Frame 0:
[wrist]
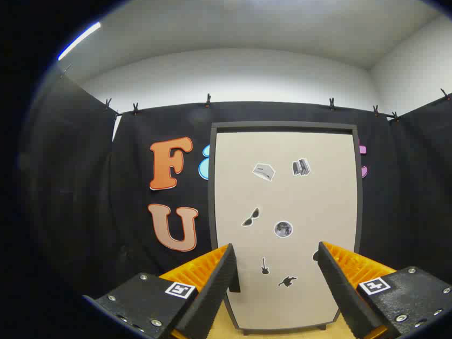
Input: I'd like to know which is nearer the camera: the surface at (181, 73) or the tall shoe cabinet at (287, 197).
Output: The tall shoe cabinet at (287, 197)
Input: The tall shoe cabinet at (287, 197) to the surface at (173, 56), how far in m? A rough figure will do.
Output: Approx. 2.24 m
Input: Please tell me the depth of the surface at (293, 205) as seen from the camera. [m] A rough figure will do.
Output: Approx. 0.35 m
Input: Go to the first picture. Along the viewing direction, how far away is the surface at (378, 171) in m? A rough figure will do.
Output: Approx. 0.87 m
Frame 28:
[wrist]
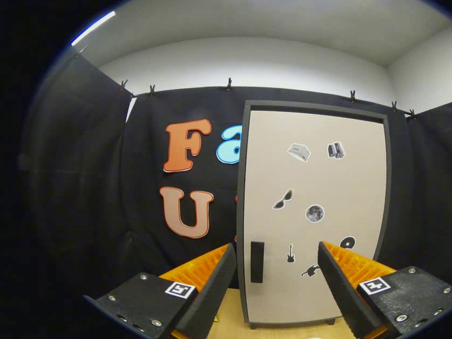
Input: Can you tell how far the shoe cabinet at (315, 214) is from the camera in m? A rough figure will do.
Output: Approx. 0.32 m
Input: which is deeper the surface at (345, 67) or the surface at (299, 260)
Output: The surface at (345, 67)
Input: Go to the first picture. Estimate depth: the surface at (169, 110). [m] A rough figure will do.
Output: Approx. 1.05 m
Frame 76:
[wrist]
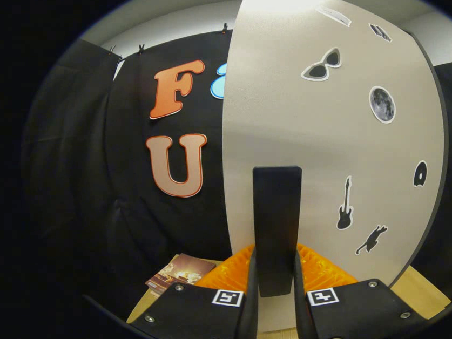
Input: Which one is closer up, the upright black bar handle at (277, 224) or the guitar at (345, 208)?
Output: The upright black bar handle
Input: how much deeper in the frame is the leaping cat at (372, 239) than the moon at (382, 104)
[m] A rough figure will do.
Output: Approx. 0.03 m
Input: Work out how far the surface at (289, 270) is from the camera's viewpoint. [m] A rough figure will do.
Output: Approx. 0.11 m
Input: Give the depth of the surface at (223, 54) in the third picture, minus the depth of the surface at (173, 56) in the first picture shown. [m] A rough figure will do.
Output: -1.03 m
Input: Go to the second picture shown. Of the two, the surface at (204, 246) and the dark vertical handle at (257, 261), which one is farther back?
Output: The surface at (204, 246)
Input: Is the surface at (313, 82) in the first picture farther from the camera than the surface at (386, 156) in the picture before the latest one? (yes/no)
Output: Yes
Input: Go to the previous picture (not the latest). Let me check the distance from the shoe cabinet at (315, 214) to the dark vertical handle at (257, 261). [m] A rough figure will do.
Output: Approx. 0.17 m
